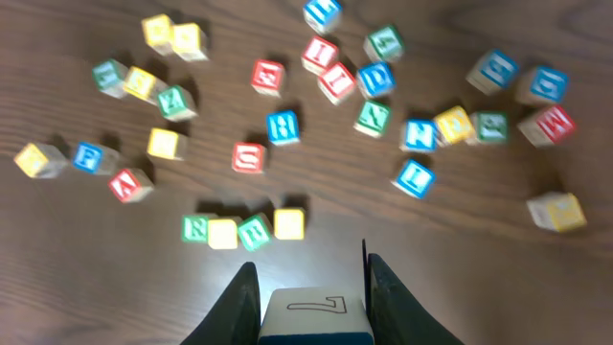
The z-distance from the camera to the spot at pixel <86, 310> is 38.4cm.
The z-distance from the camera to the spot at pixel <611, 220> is 34.3cm.
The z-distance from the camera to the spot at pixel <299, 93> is 37.3cm.
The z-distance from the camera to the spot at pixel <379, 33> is 33.7cm.
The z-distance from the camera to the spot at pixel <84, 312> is 38.4cm.
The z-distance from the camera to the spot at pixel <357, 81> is 36.7cm.
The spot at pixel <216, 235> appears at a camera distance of 34.4cm.
